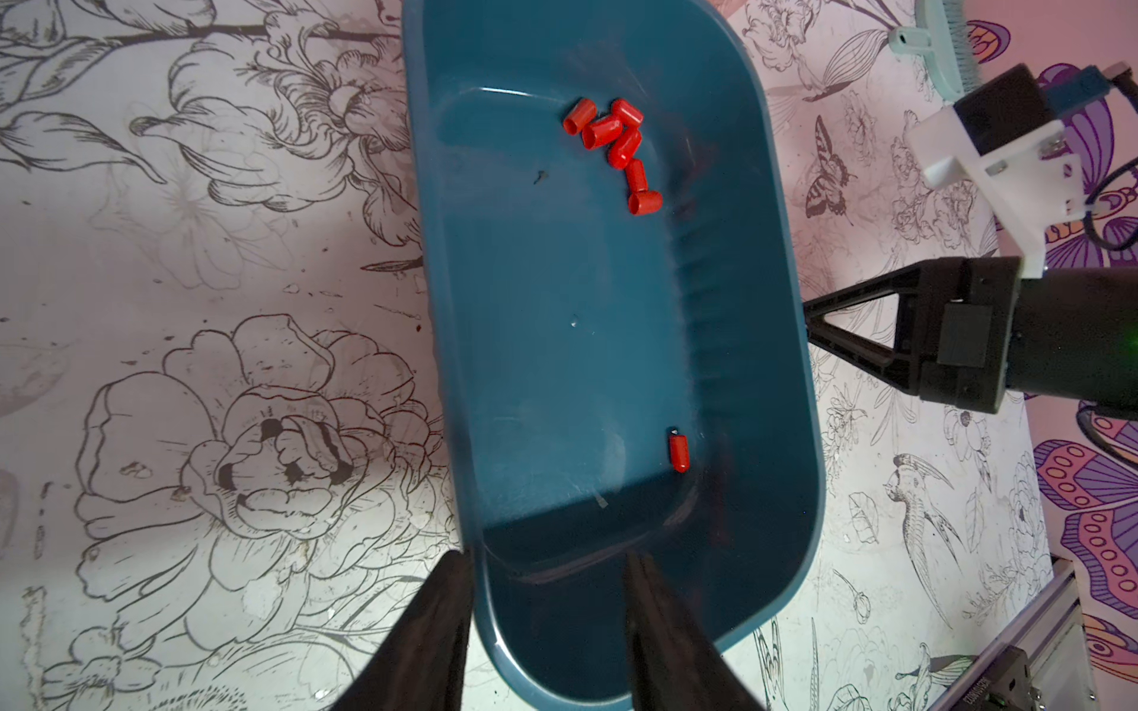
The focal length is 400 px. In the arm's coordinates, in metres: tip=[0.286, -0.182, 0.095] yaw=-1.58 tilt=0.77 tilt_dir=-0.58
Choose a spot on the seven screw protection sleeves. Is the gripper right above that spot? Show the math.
Seven screw protection sleeves: at (625, 147)
Going straight down, the gripper lands at: (457, 506)
Error right in the picture ~ 0.078 m
Error up in the picture ~ 0.167 m
Picture right, in the arm's axes = (cos(yaw), sin(yaw)) = (cos(-1.58), sin(-1.58)) = (-0.009, -1.000)
Picture up, in the arm's axes = (-sin(yaw), cos(yaw)) = (1.000, -0.009)
Move = error right * picture right + error up * picture up = 0.078 * (-0.009, -1.000) + 0.167 * (1.000, -0.009) = (0.166, -0.080) m
Target = tip + move = (0.286, -0.182) + (0.166, -0.080) = (0.452, -0.262) m
Distance to move = sqrt(0.166**2 + (-0.080)**2) = 0.184 m
Lined up (within 0.02 m)? 0.184 >= 0.02, so no
